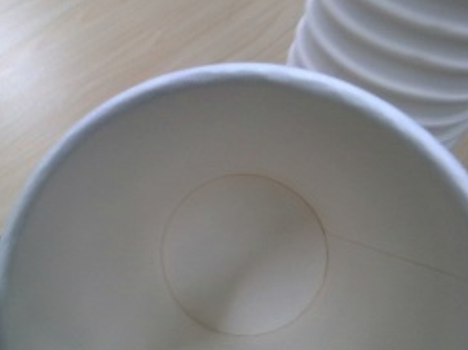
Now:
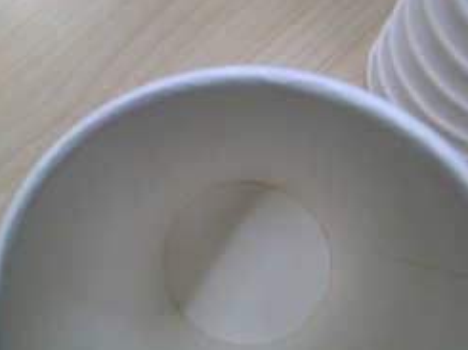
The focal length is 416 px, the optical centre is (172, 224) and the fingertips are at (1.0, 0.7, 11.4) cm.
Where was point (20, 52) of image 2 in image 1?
[16, 155]
